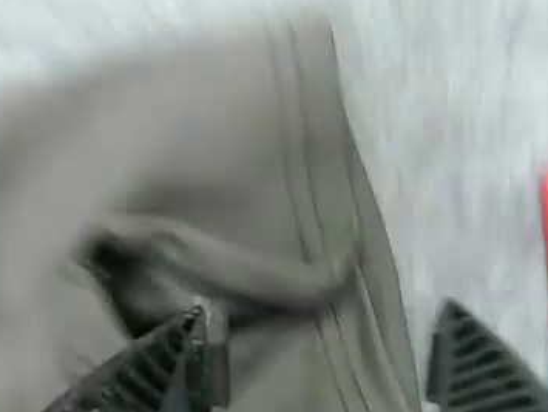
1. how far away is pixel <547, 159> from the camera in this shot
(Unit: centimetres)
From the viewpoint of this photo, pixel <547, 159> is 27.7 cm away.
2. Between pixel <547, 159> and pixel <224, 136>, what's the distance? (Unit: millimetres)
The actual distance between pixel <547, 159> and pixel <224, 136> is close to 130 mm.
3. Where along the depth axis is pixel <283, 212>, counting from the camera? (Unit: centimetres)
The depth of pixel <283, 212> is 23.6 cm.
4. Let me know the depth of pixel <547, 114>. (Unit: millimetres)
The distance from the camera to pixel <547, 114> is 279 mm.
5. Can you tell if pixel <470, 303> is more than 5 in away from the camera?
Yes.
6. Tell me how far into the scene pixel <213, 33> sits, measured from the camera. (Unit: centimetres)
Measured from the camera, pixel <213, 33> is 24.6 cm away.
